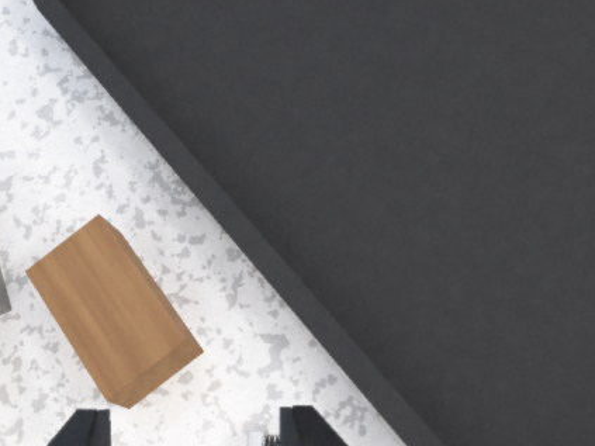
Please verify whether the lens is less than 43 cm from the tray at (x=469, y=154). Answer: Yep.
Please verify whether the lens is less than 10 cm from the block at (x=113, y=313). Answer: Nope.
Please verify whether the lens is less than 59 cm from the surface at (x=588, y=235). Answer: Yep.
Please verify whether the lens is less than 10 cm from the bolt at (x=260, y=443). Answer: Nope.
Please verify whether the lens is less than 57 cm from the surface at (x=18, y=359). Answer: Yep.
